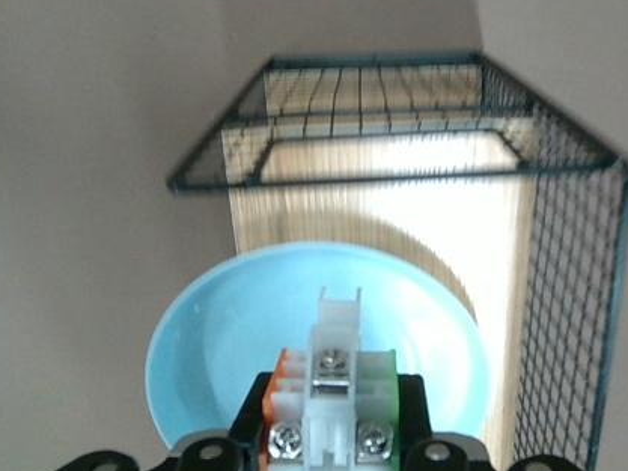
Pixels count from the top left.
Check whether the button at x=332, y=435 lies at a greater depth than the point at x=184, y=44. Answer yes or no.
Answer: no
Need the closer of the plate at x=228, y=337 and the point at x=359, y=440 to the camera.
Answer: the point at x=359, y=440
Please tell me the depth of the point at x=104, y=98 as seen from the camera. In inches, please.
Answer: 17.3 in
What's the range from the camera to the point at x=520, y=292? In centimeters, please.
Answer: 31.1 cm
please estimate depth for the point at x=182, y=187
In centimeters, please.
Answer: 20.9 cm
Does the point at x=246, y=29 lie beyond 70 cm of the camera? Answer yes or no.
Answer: no
